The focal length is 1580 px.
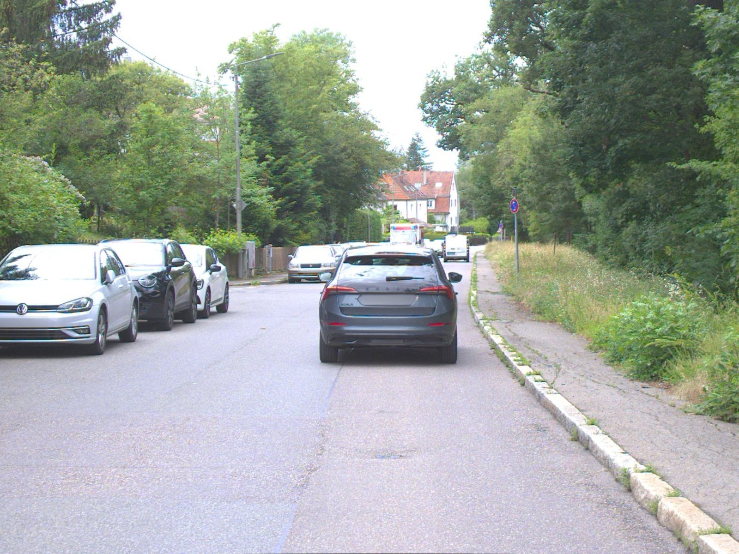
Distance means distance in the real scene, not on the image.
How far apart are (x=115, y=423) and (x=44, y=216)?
1694 centimetres

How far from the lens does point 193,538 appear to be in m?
8.00

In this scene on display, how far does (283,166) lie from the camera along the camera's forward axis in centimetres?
7253

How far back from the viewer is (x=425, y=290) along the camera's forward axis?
18.6 metres

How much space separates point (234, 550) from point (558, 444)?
185 inches

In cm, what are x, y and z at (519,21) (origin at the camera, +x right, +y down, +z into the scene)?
(507, -857, 5335)

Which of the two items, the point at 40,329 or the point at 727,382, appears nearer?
the point at 727,382

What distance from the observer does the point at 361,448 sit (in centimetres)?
1148

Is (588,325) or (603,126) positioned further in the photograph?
(603,126)

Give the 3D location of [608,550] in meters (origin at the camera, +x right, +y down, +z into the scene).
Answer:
(1.19, 1.35, 7.88)

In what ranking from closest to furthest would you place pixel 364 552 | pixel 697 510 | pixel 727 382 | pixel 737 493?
pixel 364 552
pixel 697 510
pixel 737 493
pixel 727 382

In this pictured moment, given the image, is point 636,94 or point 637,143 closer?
point 636,94

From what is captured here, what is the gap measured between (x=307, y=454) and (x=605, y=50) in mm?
24833

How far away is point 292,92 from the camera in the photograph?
74.4 metres

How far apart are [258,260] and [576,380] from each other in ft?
139

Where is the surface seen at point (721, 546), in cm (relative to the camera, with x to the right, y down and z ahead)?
(165, 126, 745)

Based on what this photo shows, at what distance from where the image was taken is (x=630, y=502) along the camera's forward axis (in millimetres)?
9349

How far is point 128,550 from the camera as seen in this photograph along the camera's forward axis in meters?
7.71

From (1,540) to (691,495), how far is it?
12.2 feet

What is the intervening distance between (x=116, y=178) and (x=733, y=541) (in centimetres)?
3025

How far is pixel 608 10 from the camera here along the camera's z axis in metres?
40.1

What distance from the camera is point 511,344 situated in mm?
21935

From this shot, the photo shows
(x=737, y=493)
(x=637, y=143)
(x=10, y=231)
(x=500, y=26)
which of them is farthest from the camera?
(x=500, y=26)
